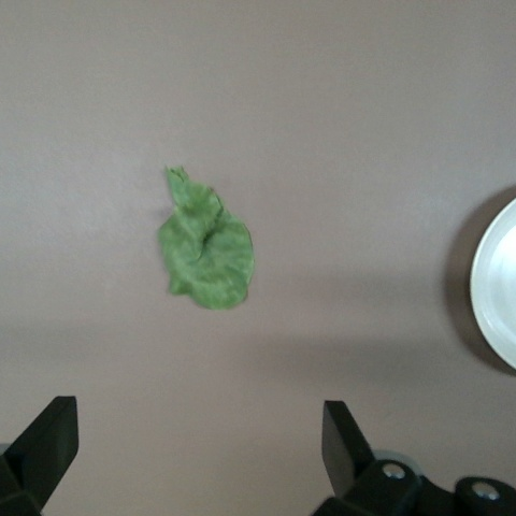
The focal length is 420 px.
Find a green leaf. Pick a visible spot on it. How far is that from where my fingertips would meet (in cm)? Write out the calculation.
Where the fingertips would meet: pixel (200, 420), depth ≈ 16.4 cm
Green leaf: pixel (205, 242), depth ≈ 41.1 cm
Forward = object depth - fingertip depth = 41.1 - 16.4 = 24.7 cm
Right of the fingertips ≈ -1.0 cm
Down from the fingertips ≈ -8.2 cm
Total distance = √(forward² + right² + down²) = √(24.7² + (-1.0)² + (-8.2)²) = 26.0 cm
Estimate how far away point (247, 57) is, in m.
0.406
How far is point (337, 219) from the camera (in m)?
0.414
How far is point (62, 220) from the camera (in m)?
0.423
